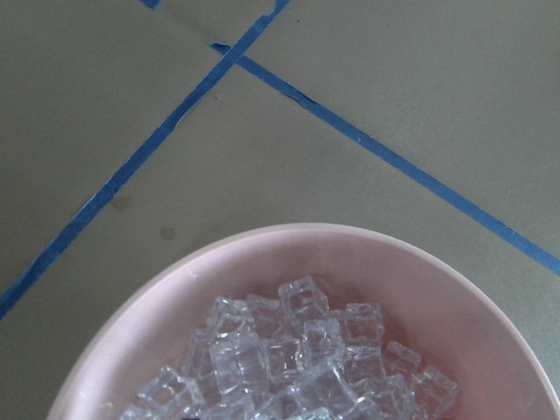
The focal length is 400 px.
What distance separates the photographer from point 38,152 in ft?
0.877

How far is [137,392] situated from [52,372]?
0.083 meters

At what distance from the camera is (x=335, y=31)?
0.321m

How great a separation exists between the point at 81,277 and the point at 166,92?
0.455 ft

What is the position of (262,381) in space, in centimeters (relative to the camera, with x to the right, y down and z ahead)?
(-0.9, 8.5, 19.7)

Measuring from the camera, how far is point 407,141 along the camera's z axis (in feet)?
0.985

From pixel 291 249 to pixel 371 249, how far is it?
0.037 metres

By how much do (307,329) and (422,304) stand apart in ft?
0.191

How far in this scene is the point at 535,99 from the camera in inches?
12.79

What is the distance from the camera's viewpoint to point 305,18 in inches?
12.67

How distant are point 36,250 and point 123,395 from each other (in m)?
0.123

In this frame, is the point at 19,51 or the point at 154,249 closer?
the point at 154,249

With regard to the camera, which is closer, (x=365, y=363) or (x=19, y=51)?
(x=365, y=363)

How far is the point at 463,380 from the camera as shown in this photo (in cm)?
20.3

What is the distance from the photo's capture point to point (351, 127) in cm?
29.8

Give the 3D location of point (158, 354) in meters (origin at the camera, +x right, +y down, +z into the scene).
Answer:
(-0.057, 0.069, 0.190)

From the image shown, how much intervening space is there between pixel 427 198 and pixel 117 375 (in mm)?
224

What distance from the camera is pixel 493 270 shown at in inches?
10.98

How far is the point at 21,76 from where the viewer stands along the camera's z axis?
281 millimetres

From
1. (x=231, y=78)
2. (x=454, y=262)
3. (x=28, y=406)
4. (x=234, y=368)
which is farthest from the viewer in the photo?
(x=231, y=78)

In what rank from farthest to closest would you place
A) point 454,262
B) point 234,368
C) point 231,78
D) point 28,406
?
1. point 231,78
2. point 454,262
3. point 28,406
4. point 234,368

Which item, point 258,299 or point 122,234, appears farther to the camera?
point 122,234

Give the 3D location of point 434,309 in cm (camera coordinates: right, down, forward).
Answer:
(7.5, 4.9, 19.7)
